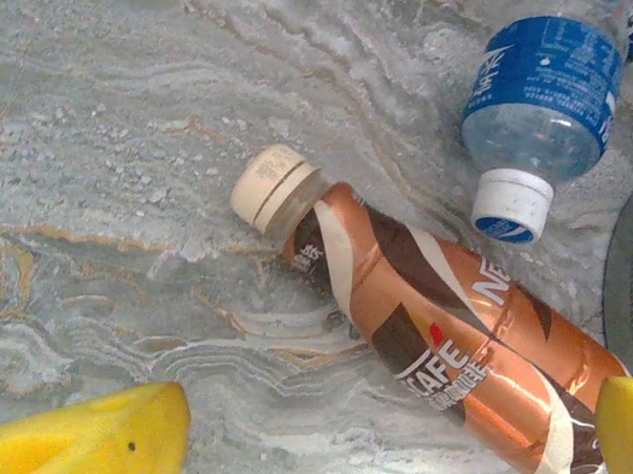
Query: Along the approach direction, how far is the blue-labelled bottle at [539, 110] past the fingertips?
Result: 11.9 cm forward.
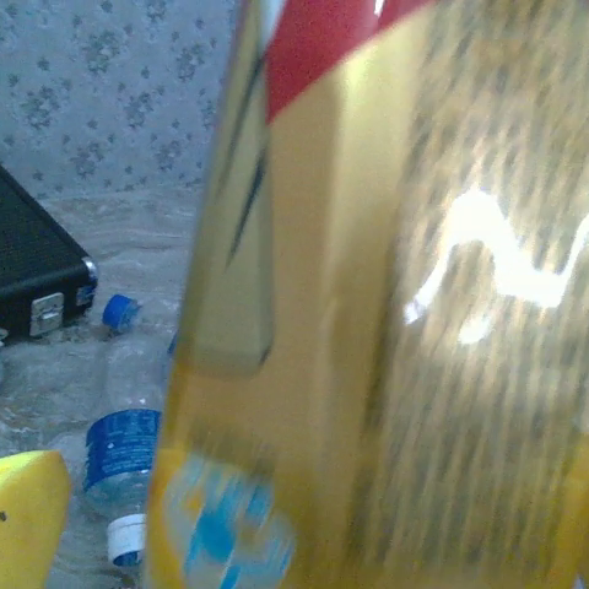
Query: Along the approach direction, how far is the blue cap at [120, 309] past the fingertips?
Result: 31.3 cm forward.
